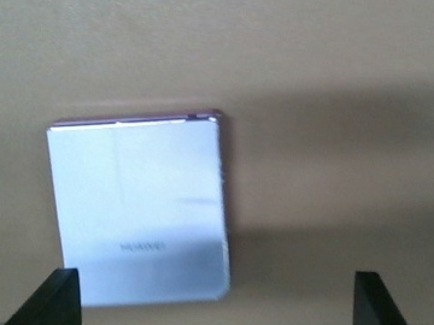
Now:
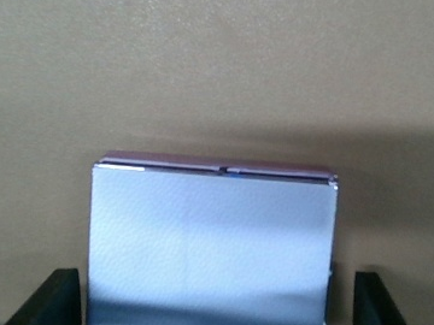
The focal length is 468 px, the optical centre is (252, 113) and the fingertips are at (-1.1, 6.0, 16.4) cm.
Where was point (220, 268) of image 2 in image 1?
[145, 188]
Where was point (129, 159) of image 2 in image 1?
[71, 121]
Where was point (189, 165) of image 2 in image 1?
[112, 120]
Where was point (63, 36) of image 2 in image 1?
[12, 41]
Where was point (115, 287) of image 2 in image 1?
[76, 209]
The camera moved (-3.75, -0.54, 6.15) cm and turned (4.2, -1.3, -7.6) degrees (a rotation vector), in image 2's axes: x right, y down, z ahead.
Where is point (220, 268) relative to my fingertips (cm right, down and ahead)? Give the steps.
In image 1: (145, 188)
Lens distortion: small
Without the rotation = (145, 188) rotated by (-4.2, 1.3, 7.6) degrees = (143, 209)
Shift in x = 143 - 220 = -77 px
Pixels from centre = 143 - 252 = -109 px
Depth = (focal length * move right - pixels from centre * move ahead) / shift = (468 * (-3.75) - (-109) * 6.15) / (-77) = (-1755 - (-670.35)) / (-77) = -1084.65 / (-77) = 14.1 cm
Right of the camera = (x - centre x) * depth / focal length = (220 - 252) * 14.1 / 468 = -1.0 cm
Down from the camera = (y - centre y) * depth / focal length = (268 - 113) * 14.1 / 468 = 4.7 cm
From the fingertips = (right, down, depth) - fingertips = (-1.0, 4.7, 14.1) - (-1.1, 6.0, 16.4) = (0.1, -1.3, -2.3) cm
Would the fingertips close on that exact spot? maybe
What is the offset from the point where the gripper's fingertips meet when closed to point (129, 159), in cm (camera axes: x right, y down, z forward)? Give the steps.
In image 1: (71, 121)
Lens distortion: small
Without the rotation = (71, 121) rotated by (-4.2, 1.3, 7.6) degrees = (81, 132)
Shift in x = 81 - 129 = -48 px
Pixels from centre = 81 - 252 = -171 px
Depth = (focal length * move right - pixels from centre * move ahead) / shift = (468 * (-3.75) - (-171) * 6.15) / (-48) = (-1755 - (-1051.65)) / (-48) = -703.35 / (-48) = 14.7 cm
Right of the camera = (x - centre x) * depth / focal length = (129 - 252) * 14.7 / 468 = -3.9 cm
Down from the camera = (y - centre y) * depth / focal length = (159 - 113) * 14.7 / 468 = 1.4 cm
From the fingertips = (right, down, depth) - fingertips = (-3.9, 1.4, 14.7) - (-1.1, 6.0, 16.4) = (-2.8, -4.6, -1.7) cm
Would the fingertips close on that exact spot? no
